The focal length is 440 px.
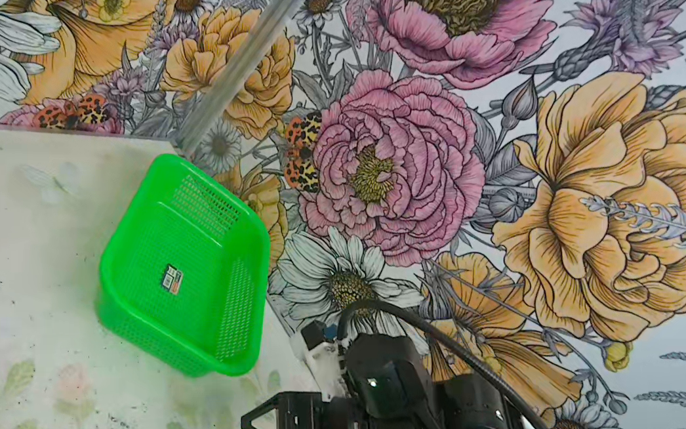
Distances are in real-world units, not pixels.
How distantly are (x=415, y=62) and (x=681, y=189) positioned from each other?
1.331 feet

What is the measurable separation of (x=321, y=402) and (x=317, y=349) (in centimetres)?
6.0

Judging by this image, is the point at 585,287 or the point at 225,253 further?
the point at 225,253

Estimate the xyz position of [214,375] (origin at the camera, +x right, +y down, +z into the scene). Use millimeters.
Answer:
(-207, 242, 674)

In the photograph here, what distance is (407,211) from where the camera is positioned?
33.92 inches

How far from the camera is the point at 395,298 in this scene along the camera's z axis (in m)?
0.882

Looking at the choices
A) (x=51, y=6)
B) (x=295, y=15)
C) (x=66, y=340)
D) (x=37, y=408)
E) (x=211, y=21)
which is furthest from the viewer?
(x=295, y=15)

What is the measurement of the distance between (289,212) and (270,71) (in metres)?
0.287

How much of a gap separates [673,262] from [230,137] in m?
0.794

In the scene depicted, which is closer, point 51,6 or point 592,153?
point 51,6

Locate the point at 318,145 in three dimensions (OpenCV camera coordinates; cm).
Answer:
(-5.9, -13.2, 92.6)

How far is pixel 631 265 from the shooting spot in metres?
0.743

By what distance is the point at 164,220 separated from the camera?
797 mm

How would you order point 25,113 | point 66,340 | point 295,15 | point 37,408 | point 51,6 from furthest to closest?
point 295,15, point 25,113, point 51,6, point 66,340, point 37,408

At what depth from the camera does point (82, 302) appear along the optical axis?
0.564 metres

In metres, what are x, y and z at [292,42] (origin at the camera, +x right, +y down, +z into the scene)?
(-0.114, -0.335, 0.935)

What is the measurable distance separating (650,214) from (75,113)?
0.929 m

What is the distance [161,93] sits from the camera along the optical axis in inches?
34.81

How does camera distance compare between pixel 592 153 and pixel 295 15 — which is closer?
pixel 592 153

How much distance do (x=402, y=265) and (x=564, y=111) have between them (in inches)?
13.16

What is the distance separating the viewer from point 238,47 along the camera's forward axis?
94.6 cm

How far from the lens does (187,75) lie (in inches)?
35.36

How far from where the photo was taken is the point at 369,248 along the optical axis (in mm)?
897
